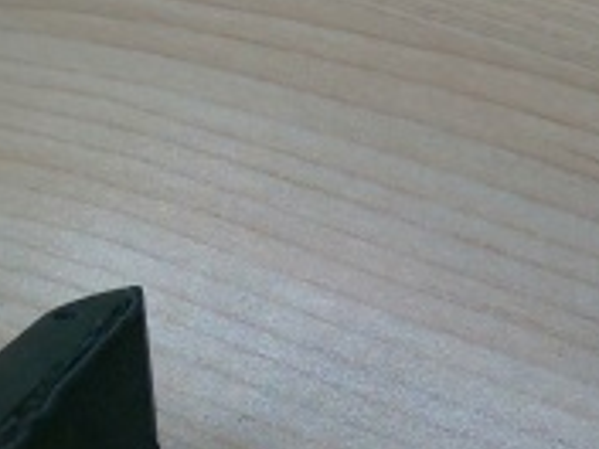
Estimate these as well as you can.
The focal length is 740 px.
the point at (335, 178) depth ... 0.136 m
measured depth of the point at (243, 284) ... 0.128 m
depth reading for the point at (314, 18) ... 0.155 m
sensor-to-point at (96, 307) distance ... 0.090 m
3D dist the point at (314, 18) to the point at (348, 331) ... 0.068 m
the point at (406, 32) to the point at (243, 284) straight line ... 0.062 m
the point at (406, 32) depth value ... 0.149 m
the point at (348, 331) camera depth ... 0.121 m
